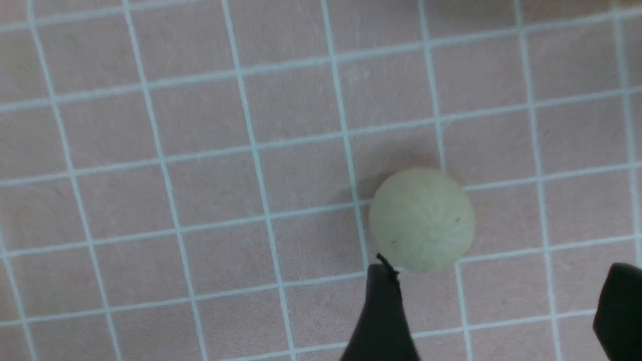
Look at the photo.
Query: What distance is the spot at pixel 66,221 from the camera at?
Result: 23.8 cm
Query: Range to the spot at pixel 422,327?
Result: 24.6 cm
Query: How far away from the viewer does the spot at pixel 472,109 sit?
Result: 23.3 cm
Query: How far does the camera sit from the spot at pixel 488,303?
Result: 24.4 cm
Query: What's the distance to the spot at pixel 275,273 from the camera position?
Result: 24.2 cm
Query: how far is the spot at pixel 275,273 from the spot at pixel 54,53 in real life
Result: 15.9 cm
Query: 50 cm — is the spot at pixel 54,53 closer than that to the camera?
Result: yep
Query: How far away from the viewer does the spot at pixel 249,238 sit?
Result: 23.9 cm
